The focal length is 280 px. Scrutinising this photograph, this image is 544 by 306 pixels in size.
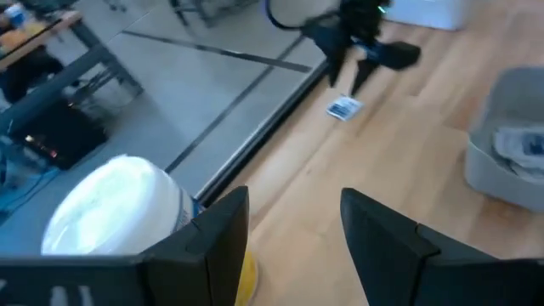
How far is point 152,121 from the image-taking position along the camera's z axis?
8.415 feet

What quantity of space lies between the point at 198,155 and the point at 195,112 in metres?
0.556

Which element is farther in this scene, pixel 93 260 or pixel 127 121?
pixel 127 121

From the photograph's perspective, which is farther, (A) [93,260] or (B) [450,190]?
(B) [450,190]

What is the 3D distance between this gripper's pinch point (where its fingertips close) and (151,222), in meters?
0.143

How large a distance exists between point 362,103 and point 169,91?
2698mm

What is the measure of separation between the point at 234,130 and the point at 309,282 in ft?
5.868

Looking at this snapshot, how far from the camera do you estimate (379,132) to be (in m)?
0.430

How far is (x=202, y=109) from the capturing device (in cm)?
239.6

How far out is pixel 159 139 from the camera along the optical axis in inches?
91.75

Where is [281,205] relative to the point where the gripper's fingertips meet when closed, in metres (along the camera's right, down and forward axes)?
(0.001, 0.055, 0.301)

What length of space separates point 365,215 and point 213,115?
227.2cm

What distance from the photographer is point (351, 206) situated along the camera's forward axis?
9.4 centimetres

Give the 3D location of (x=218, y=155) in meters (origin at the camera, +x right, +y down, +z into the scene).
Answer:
(-0.387, 0.002, 1.931)

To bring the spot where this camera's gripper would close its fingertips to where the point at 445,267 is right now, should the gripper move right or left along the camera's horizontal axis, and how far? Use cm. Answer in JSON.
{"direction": "right", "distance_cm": 2.4}

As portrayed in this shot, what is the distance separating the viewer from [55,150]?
239.5 centimetres

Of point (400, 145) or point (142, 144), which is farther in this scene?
point (142, 144)

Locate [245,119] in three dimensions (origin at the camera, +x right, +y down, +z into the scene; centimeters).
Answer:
(-21.8, -27.5, 208.9)

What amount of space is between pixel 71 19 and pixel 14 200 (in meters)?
1.702

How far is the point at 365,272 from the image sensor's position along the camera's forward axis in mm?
85

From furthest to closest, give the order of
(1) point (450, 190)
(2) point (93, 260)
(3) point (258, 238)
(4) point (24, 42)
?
(4) point (24, 42) > (3) point (258, 238) > (1) point (450, 190) > (2) point (93, 260)

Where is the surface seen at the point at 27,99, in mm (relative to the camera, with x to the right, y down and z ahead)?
(-2027, -466, 2241)

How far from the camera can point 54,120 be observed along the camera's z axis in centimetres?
232.1

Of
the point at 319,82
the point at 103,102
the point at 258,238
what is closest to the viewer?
the point at 258,238

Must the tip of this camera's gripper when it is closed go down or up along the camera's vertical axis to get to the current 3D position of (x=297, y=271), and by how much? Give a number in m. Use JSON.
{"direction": "down", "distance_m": 0.125}

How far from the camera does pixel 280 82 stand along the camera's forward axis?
2.239 metres

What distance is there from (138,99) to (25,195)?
1.347 meters
